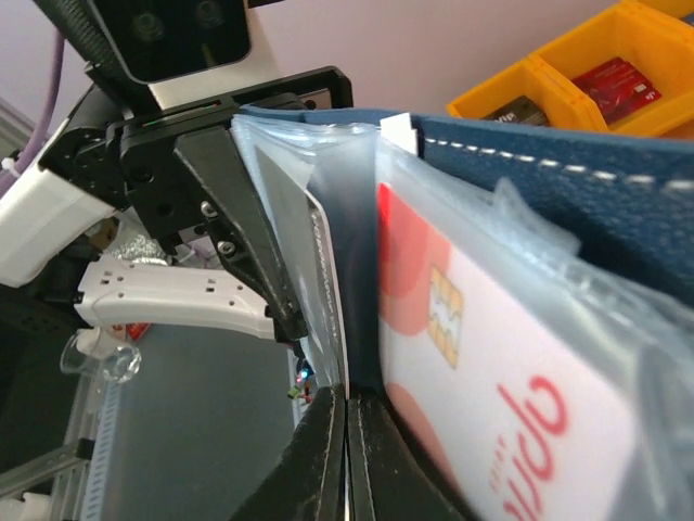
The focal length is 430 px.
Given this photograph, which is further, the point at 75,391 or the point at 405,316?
the point at 75,391

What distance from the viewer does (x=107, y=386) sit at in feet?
2.418

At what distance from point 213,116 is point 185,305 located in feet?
0.977

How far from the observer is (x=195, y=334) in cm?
70.0

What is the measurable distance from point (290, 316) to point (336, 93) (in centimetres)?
10.0

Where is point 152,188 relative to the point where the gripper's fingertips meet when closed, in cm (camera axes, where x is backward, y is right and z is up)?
(-6.7, -7.4, 6.0)

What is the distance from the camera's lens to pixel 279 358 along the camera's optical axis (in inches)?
23.08

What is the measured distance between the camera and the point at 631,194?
0.171 feet

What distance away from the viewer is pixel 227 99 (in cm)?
16.1

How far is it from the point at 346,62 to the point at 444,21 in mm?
142

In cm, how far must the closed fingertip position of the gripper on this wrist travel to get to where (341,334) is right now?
1.6

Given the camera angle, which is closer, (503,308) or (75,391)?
(503,308)

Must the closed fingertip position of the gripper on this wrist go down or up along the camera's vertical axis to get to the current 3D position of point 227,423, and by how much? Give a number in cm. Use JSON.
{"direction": "down", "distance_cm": 18.9}

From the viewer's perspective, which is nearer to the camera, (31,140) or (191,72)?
(191,72)

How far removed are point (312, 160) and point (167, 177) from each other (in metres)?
0.097

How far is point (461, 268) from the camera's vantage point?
0.070 m

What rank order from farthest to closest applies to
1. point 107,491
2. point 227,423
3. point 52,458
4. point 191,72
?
1. point 52,458
2. point 107,491
3. point 227,423
4. point 191,72

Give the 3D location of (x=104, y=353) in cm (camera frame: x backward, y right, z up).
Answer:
(-72.9, -41.2, -16.5)

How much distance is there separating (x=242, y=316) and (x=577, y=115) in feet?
1.385

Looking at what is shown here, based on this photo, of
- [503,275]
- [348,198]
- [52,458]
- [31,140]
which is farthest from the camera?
[52,458]

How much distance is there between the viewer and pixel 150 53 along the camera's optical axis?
5.22 inches

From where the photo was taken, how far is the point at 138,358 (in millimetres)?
736

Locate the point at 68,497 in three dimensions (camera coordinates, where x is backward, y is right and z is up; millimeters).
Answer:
(-643, -419, -366)

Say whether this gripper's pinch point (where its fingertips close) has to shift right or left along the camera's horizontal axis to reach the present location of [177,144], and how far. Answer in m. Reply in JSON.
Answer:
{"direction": "left", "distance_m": 0.059}

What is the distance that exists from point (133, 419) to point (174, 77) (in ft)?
2.186

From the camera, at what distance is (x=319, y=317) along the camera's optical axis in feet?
0.360

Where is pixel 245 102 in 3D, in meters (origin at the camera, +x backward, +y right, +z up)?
(-0.165, -0.038, 0.060)
